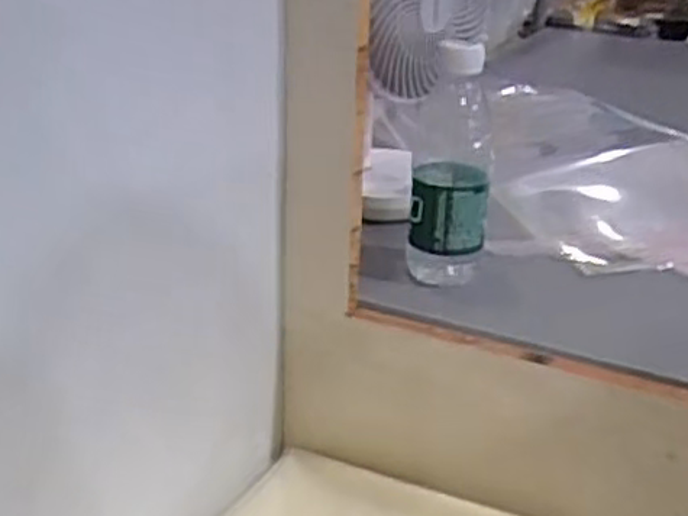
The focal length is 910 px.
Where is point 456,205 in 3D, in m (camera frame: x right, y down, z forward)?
(0.082, -0.038, 0.658)

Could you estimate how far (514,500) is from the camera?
2.024ft

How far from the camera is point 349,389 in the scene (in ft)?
2.053

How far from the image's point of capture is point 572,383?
581mm

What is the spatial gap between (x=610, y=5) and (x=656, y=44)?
0.137m

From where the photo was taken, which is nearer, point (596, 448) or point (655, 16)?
point (596, 448)

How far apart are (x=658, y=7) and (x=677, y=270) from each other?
1.117 m

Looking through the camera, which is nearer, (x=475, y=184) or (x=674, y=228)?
(x=475, y=184)

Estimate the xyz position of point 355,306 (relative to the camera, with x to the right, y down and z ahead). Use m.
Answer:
(0.008, 0.034, 0.640)

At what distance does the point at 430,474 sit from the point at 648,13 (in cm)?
132.8

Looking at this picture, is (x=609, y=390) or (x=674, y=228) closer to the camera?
(x=609, y=390)

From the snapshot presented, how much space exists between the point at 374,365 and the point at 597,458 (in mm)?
156

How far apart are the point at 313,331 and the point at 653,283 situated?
285 millimetres

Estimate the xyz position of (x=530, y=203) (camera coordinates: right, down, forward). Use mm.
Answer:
(170, -49, 828)

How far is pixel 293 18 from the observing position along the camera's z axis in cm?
59.1

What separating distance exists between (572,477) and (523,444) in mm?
38

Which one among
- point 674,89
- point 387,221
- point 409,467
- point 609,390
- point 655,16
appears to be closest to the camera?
point 609,390

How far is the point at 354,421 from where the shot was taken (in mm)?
633

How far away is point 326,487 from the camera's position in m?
0.643

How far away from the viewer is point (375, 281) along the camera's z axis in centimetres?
68.7

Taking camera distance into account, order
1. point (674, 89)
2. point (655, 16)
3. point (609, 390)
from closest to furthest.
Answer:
1. point (609, 390)
2. point (674, 89)
3. point (655, 16)

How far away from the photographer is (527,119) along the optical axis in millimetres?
1039

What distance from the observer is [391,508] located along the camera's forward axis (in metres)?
0.633
